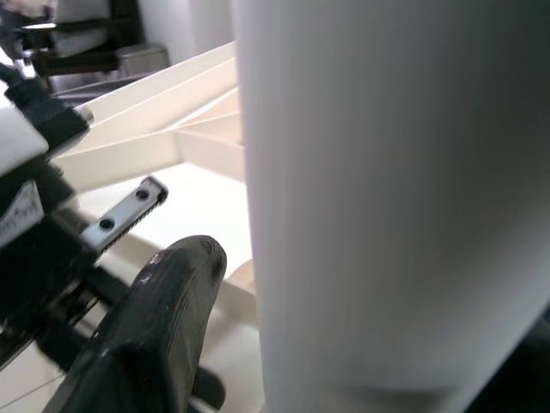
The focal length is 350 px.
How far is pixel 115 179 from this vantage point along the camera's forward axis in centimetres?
27.9

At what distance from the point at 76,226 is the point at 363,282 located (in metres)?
0.117

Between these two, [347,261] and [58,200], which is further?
[58,200]

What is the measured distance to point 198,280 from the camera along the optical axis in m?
0.076

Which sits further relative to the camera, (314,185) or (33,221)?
(33,221)

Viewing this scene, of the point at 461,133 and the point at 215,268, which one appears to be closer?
the point at 461,133

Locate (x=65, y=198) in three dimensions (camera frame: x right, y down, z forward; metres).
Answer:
(-0.078, -0.001, 0.128)

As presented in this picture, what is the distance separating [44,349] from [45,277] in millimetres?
27

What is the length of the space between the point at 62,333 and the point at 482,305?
13.8 cm

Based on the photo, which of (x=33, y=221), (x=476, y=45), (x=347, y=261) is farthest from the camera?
(x=33, y=221)

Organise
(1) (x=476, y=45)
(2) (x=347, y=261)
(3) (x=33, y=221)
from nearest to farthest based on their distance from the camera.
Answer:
(1) (x=476, y=45)
(2) (x=347, y=261)
(3) (x=33, y=221)

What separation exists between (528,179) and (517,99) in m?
0.013

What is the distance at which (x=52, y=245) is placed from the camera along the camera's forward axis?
0.124 m

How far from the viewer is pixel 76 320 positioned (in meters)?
0.134

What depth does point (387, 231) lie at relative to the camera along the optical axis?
0.052 m

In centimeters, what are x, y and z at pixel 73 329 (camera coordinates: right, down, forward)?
(-7.6, 4.8, 13.0)

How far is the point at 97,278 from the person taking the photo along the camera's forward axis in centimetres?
13.6

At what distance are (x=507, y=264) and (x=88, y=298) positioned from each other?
0.463ft

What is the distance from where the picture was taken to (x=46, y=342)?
0.418 ft

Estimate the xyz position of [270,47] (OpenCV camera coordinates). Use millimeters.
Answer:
(-1, -24, 54)

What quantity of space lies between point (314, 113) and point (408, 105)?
14mm

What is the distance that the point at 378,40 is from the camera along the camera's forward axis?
39mm

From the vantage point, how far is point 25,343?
0.127 metres
